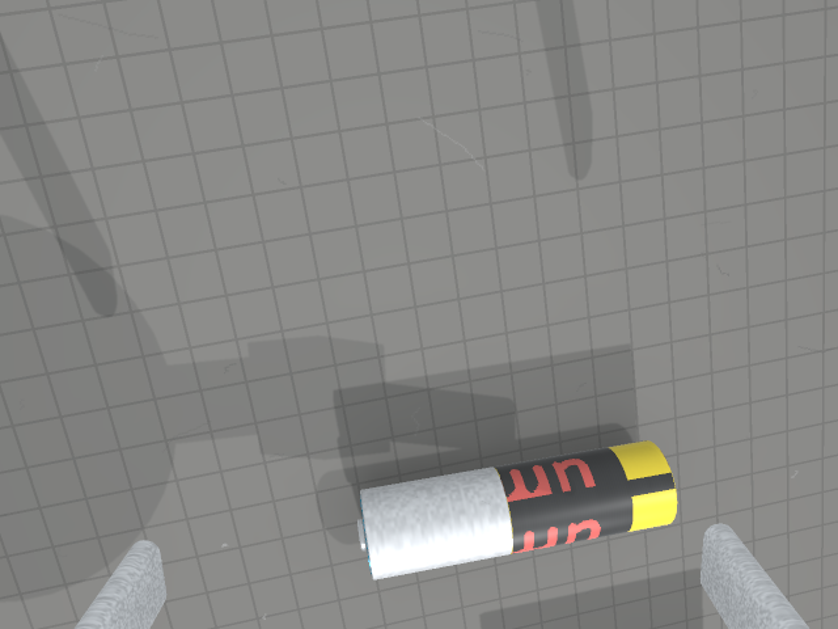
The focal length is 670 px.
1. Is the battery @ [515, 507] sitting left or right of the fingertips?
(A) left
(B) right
(B) right
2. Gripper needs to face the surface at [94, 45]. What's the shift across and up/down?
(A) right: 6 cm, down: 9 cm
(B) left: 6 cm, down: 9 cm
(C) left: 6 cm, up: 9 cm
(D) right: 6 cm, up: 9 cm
(C) left: 6 cm, up: 9 cm
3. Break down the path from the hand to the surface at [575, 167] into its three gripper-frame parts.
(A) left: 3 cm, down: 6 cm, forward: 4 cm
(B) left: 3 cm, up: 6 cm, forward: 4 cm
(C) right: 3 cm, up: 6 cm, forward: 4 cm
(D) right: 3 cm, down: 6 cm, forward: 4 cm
(C) right: 3 cm, up: 6 cm, forward: 4 cm
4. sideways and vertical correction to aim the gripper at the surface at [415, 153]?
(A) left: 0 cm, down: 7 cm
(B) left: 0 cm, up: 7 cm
(B) left: 0 cm, up: 7 cm
